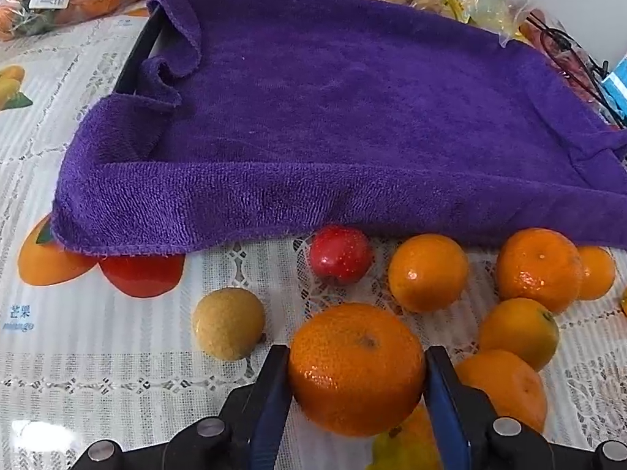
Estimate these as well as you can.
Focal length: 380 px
Input: Is the red fruit seen at (341, 256) narrower than a width of 0.39 inches?
Options: Yes | No
Output: No
Input: Does the pale round fruit seen at (229, 316) appear to the left or to the right of the red fruit seen at (341, 256) in the frame?
Options: right | left
Output: left
Input: For moving the purple towel seen at (287, 112) to the pale round fruit seen at (229, 316), state the direction in the image: up or down.
Options: down | up
Output: down
Input: Moving the purple towel seen at (287, 112) so it sits at the pale round fruit seen at (229, 316): farther from the camera, or closer to the camera?
Options: farther | closer
Output: closer
